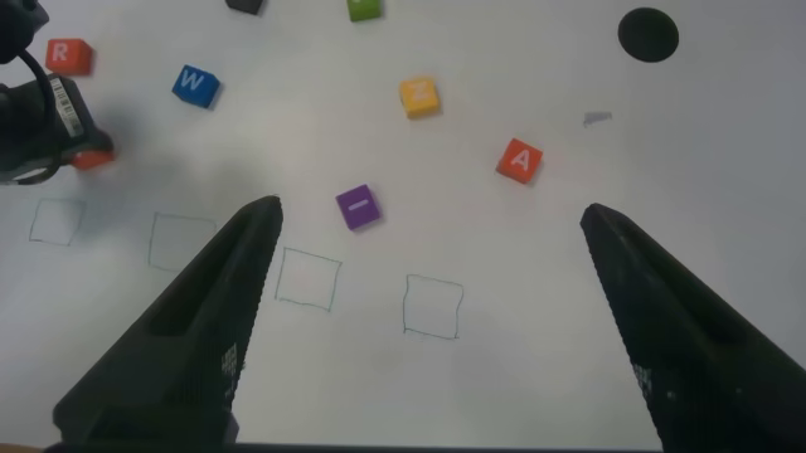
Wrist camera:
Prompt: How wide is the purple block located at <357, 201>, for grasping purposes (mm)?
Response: 30 millimeters

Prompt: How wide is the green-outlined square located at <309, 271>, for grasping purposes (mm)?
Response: 51 millimeters

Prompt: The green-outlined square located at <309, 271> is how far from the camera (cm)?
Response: 36.0 centimeters

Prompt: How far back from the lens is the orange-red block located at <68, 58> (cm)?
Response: 37.7 centimeters

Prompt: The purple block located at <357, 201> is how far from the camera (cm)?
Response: 35.4 centimeters

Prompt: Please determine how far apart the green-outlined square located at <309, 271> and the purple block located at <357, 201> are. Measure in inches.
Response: 2.9 inches

